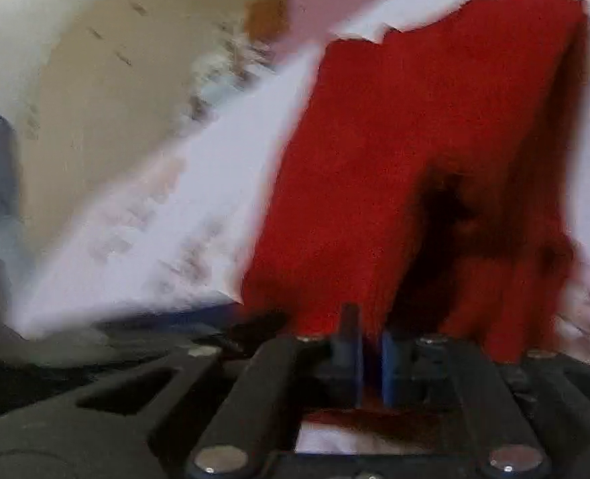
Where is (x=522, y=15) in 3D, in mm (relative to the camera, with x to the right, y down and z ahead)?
(123, -124, 233)

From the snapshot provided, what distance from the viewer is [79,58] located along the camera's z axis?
64.77 inches

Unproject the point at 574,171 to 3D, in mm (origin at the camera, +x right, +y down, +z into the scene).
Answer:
(124, -29, 194)

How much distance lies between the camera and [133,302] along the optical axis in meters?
0.53

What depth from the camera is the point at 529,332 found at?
0.17 meters

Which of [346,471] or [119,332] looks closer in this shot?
[346,471]

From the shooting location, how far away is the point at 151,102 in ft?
6.00

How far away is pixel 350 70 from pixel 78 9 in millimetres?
1862

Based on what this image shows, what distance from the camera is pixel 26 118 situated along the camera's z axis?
56.88 inches

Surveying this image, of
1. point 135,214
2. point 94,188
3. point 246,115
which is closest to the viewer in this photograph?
point 246,115

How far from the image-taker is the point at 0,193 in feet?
4.43

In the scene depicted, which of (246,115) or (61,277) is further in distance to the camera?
(61,277)

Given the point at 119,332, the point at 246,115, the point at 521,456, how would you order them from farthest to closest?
the point at 246,115
the point at 119,332
the point at 521,456

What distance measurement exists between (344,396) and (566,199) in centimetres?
15.3

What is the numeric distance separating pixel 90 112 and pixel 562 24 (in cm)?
169.5

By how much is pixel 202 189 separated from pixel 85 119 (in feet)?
4.24

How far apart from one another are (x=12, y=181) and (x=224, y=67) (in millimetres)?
798

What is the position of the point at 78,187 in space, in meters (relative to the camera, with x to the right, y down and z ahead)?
(-0.726, -0.159, 1.534)

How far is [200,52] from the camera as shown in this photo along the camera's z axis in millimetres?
2063

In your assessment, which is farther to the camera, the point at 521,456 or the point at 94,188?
the point at 94,188

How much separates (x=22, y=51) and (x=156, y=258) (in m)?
1.48

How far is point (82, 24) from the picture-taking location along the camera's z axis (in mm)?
1675

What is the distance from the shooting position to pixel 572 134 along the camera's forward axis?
20.5 cm
